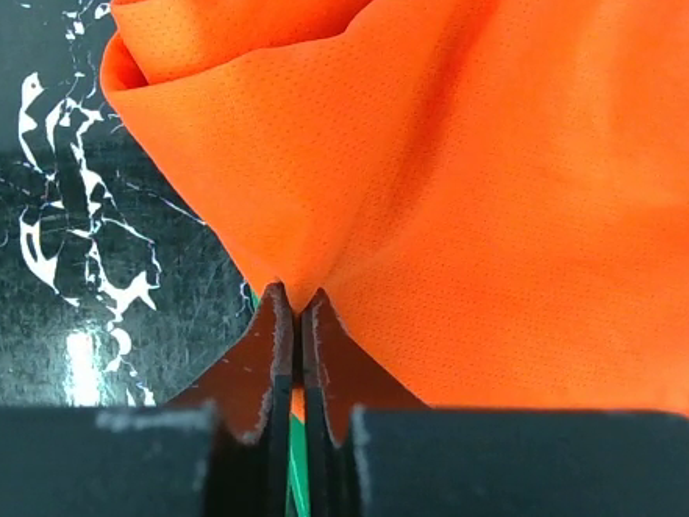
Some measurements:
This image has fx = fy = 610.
Q: Which is closer to where the photo was taken from, the spot at (344, 377) or the spot at (417, 227)?
A: The spot at (344, 377)
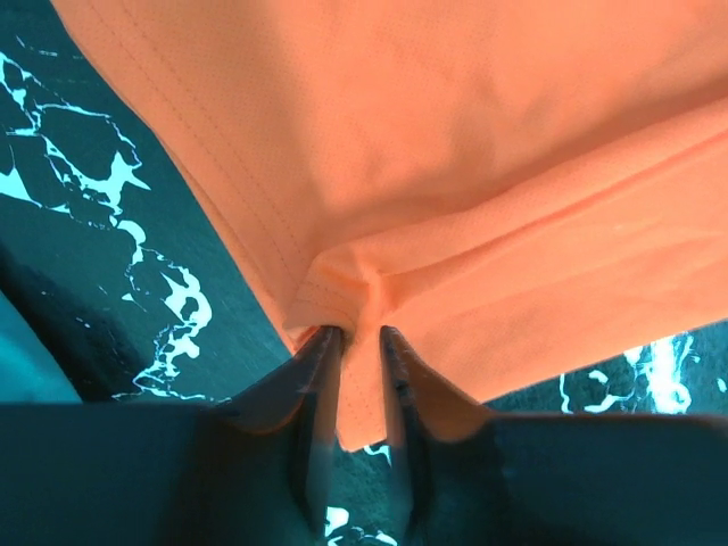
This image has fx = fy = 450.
Q: Which is closer to where the photo was taken from, the spot at (518, 122) or the spot at (265, 383)?
A: The spot at (265, 383)
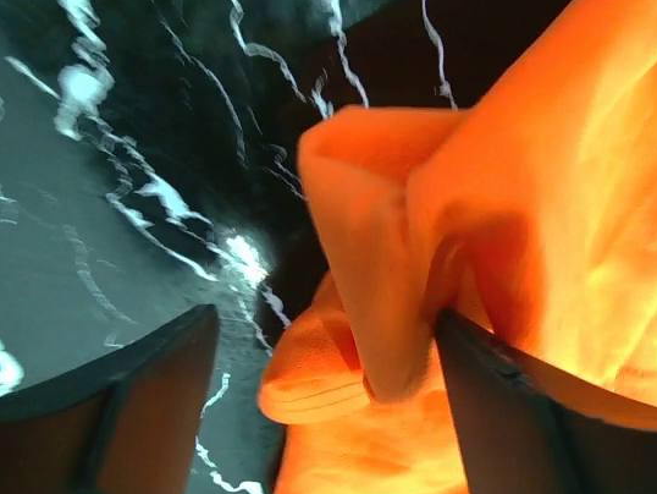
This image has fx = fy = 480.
Q: Which is closer to where the photo was taken from, the spot at (631, 209) or the spot at (437, 281)?
A: The spot at (437, 281)
